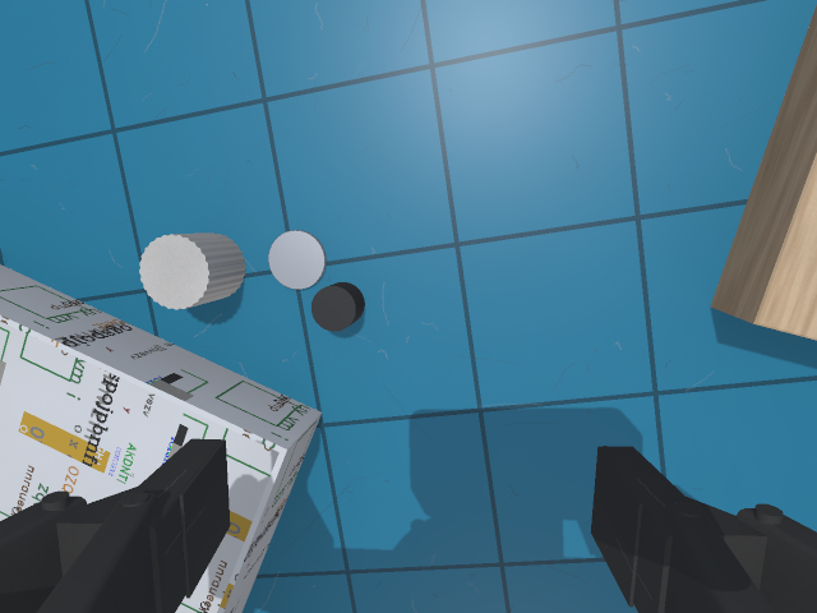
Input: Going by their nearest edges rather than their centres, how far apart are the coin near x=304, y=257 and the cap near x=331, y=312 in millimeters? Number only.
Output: 4
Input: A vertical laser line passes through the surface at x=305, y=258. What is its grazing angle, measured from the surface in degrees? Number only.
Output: 90
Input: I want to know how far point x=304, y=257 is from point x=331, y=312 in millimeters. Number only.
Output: 23
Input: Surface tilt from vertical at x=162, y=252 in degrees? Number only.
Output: 90
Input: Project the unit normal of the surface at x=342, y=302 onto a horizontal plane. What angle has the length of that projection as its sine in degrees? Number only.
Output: 0
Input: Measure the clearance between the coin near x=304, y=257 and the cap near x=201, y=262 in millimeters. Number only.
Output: 9
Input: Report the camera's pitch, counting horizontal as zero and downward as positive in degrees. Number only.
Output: 78
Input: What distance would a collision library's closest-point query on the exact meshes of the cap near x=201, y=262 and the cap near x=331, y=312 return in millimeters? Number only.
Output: 29
